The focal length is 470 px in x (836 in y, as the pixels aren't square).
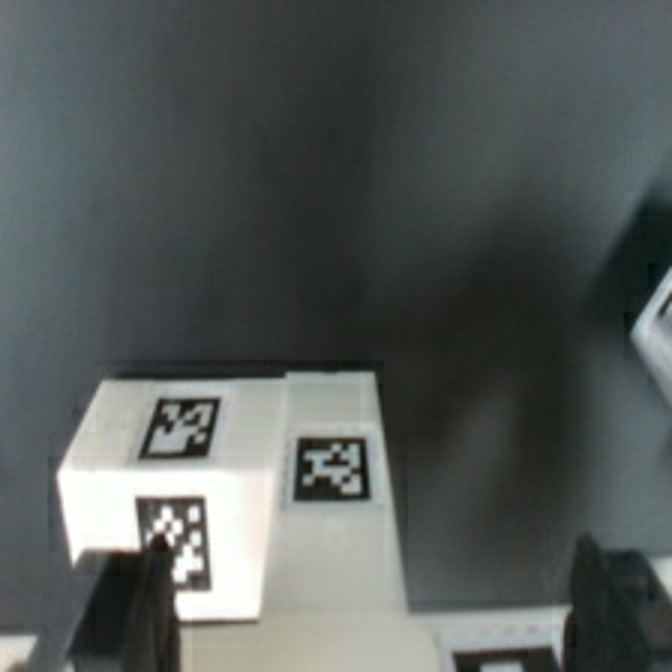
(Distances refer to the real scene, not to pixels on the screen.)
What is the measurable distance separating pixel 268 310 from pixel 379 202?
0.042m

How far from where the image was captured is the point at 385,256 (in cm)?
15.6

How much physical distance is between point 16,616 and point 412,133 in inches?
6.99

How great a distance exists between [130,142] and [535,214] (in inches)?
5.09

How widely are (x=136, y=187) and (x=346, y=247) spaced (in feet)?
0.221

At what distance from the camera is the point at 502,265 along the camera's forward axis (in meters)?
0.158

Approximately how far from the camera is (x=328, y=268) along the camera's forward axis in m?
0.157

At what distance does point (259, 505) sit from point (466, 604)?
0.300ft

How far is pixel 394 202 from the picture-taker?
153mm

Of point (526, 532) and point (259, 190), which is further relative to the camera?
point (526, 532)

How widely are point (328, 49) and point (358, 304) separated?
4.7 cm

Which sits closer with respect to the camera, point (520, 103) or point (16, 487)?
point (520, 103)

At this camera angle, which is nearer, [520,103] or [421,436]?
[520,103]

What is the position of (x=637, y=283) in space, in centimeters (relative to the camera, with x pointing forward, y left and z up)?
(16.0, -10.0, 0.9)

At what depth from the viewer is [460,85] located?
0.146m

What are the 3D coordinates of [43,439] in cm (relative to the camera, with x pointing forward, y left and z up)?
(16.6, 10.4, -2.1)

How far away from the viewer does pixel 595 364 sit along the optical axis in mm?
165

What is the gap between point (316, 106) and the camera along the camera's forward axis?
147 millimetres

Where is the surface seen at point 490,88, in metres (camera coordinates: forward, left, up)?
(0.147, -0.046, 0.042)

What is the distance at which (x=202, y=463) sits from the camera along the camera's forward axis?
129 millimetres

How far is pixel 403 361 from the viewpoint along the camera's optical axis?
0.537ft
